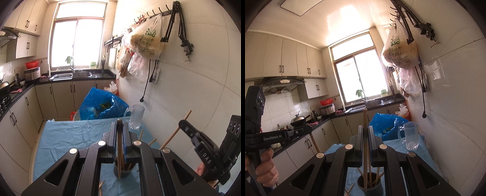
Which has the larger depth value, the tiled wall seen at 195,93 or the dark holder cup seen at 123,170?
tiled wall
Depth of the table seen at 67,135 from the viewer in inches? Just the number.
17.9
What's the camera's distance to the blue bag seen at 102,107 in inches? Just the number.
36.2
how far away is the dark holder cup seen at 123,170 from the table seen at 67,135
(in inches) Just the number.
14.8
